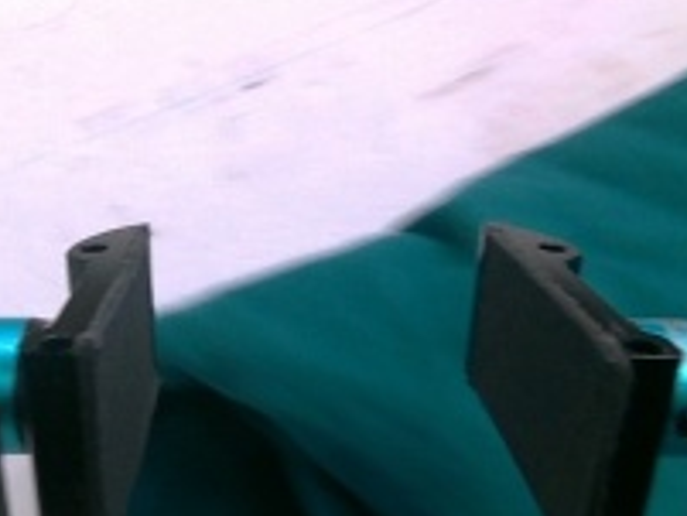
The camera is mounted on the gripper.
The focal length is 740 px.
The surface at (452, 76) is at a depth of 10 inches.
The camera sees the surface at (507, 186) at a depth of 9 inches.
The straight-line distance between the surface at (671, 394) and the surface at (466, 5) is 9 inches.
